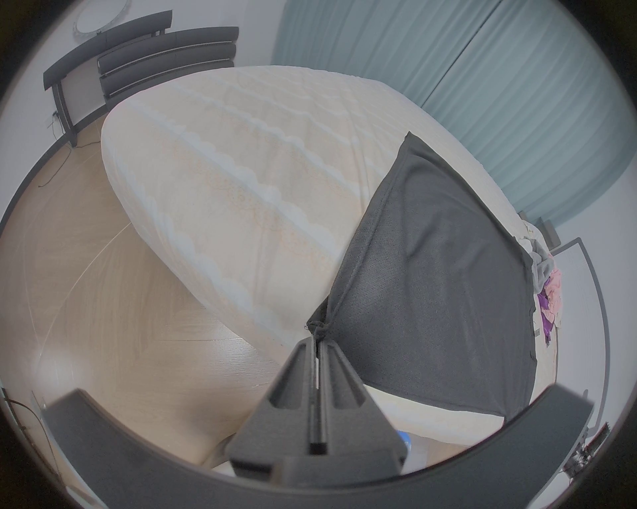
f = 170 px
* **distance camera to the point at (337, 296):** 121 mm.
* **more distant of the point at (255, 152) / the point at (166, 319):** The point at (166, 319).
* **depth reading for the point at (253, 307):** 112 mm.
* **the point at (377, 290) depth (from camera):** 131 mm.
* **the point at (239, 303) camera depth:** 113 mm.
